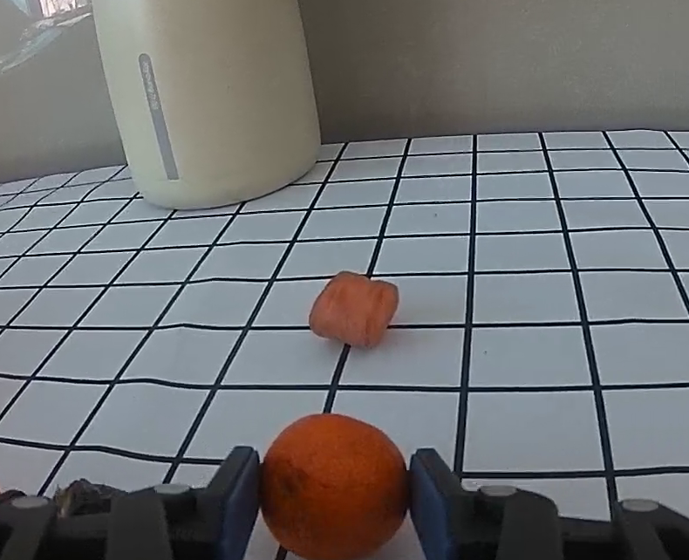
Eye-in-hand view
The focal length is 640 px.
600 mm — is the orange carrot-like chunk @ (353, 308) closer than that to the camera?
yes
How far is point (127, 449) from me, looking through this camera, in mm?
Its depth is about 218 mm.
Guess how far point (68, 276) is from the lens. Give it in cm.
Looks like 35.0 cm.
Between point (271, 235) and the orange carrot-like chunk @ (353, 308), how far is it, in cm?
Best guess: 12.6 cm.
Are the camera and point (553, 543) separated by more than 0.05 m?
yes
